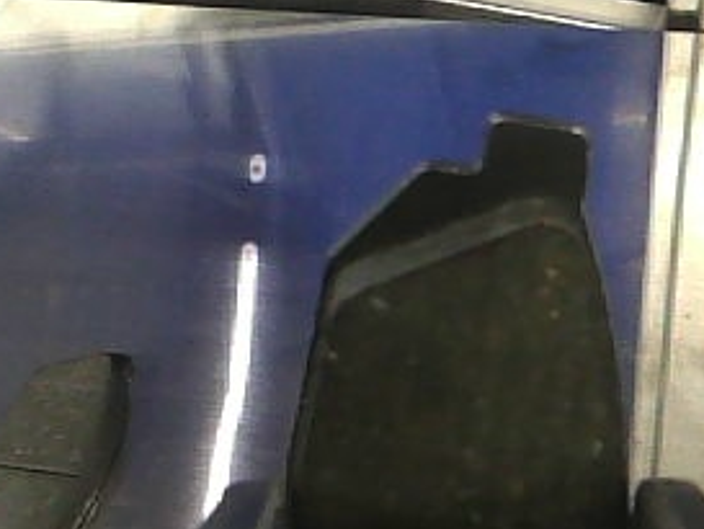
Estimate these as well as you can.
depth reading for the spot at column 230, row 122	53.6 cm
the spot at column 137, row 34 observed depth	59.3 cm
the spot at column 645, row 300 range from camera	43.5 cm
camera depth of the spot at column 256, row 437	40.4 cm
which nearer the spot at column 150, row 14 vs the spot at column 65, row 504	The spot at column 65, row 504
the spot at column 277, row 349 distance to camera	43.2 cm
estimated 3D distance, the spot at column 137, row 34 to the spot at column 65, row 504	27.5 cm
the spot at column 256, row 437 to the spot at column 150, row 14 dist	27.2 cm
